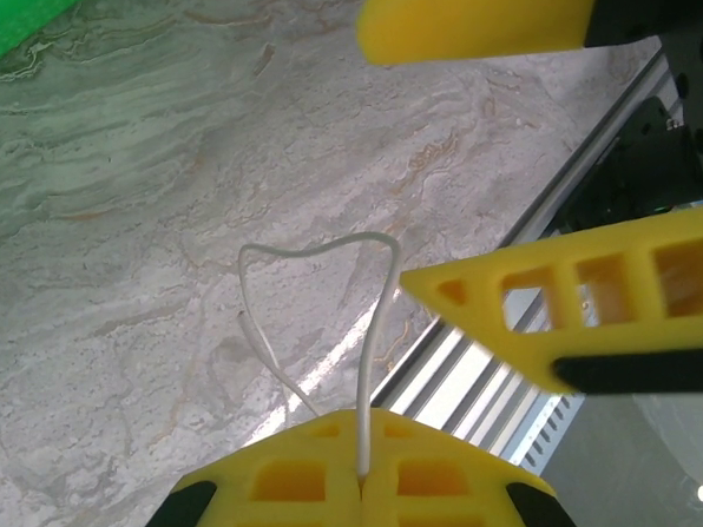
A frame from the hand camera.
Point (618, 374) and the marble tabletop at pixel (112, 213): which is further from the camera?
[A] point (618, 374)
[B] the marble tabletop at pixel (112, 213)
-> [B] the marble tabletop at pixel (112, 213)
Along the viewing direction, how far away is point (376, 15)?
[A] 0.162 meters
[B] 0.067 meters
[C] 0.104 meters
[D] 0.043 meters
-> [C] 0.104 meters
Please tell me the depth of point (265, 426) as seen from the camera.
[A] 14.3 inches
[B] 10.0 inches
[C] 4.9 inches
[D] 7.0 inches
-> [B] 10.0 inches
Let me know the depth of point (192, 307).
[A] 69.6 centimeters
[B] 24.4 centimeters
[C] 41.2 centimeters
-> [B] 24.4 centimeters
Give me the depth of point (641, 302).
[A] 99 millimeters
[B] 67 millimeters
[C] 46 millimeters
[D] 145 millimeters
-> [B] 67 millimeters
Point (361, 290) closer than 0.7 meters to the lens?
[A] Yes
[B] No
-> [A] Yes
